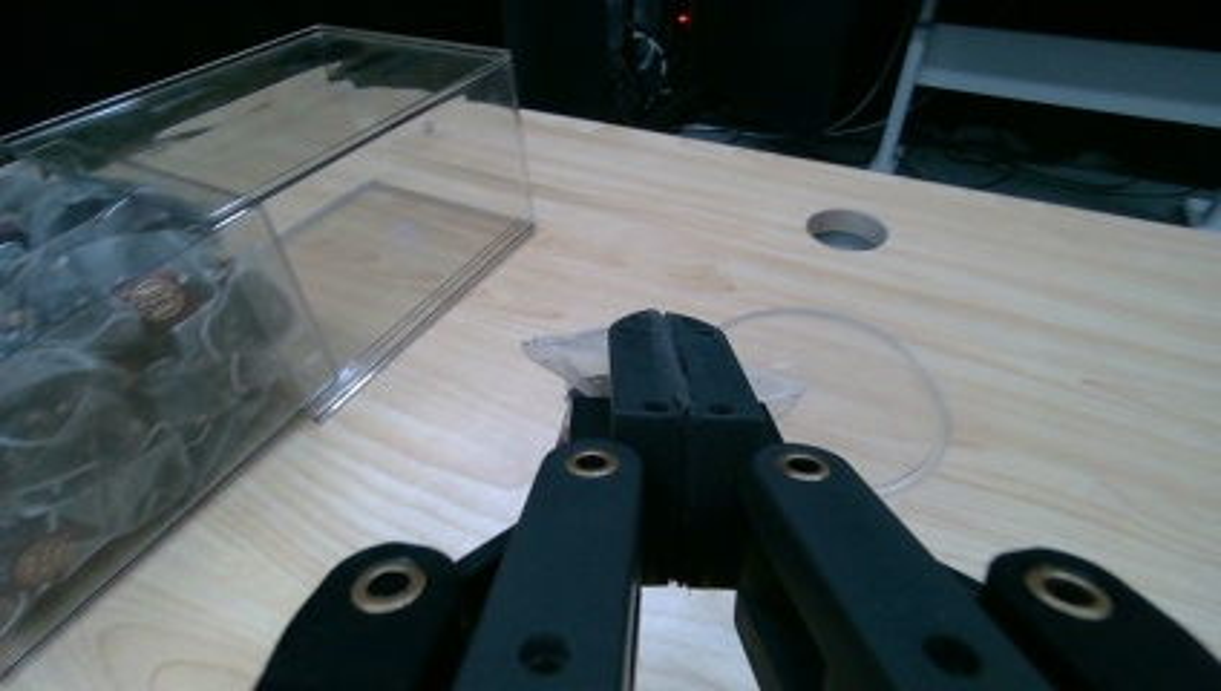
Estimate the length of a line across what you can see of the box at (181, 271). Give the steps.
Physical size: about 18.1 cm
Opposite edges: (60, 118), (296, 416)
Apparent size = sqrt((296 - 60)^2 + (416 - 118)^2) = 380 px
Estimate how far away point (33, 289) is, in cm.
21.0
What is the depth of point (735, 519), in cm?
8.3
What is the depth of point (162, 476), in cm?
24.1
